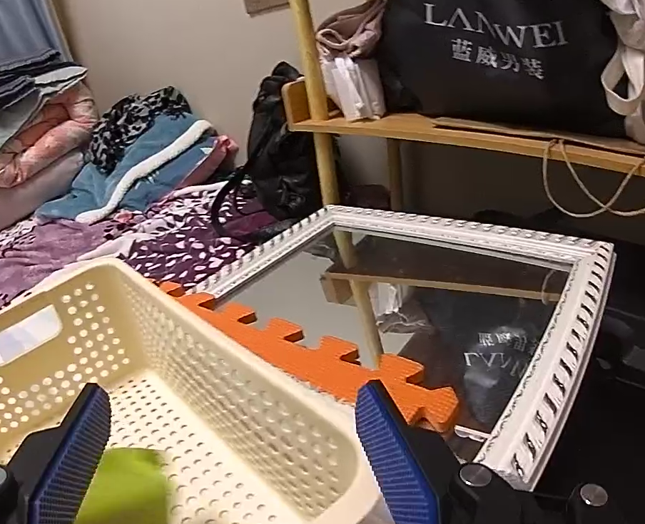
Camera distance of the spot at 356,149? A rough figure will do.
0.97 metres, roughly.

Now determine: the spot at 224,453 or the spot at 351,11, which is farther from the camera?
It's the spot at 351,11.

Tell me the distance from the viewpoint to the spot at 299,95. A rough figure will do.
0.64 metres from the camera.

